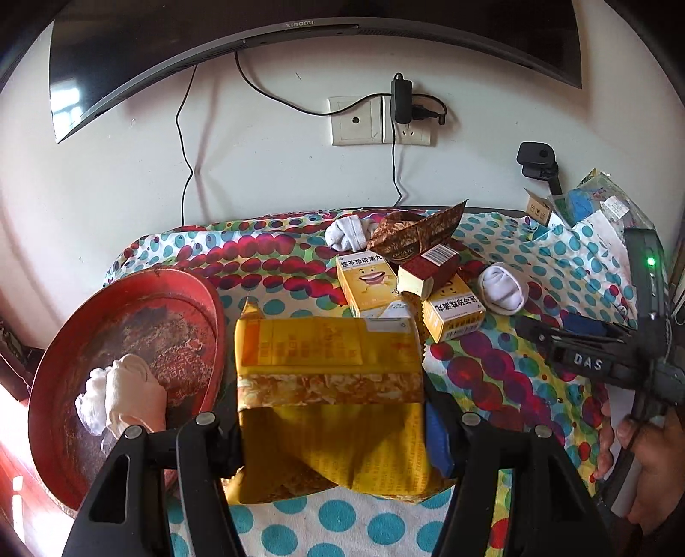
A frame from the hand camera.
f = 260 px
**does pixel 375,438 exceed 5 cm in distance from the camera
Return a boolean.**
True

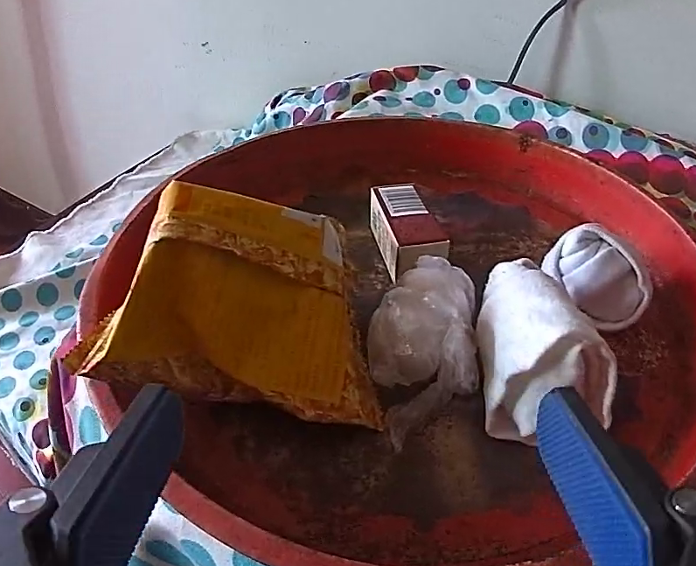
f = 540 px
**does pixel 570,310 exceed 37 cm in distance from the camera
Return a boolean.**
False

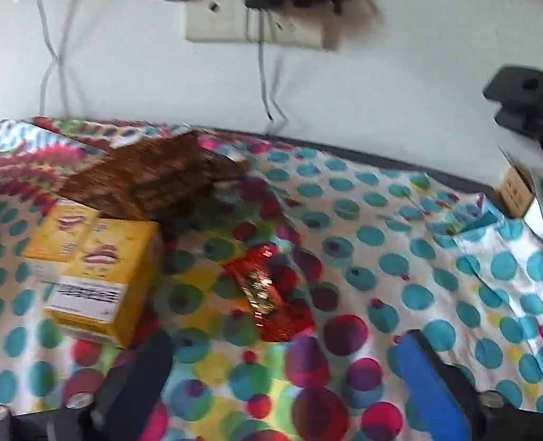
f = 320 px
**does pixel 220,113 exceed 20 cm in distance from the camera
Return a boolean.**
True

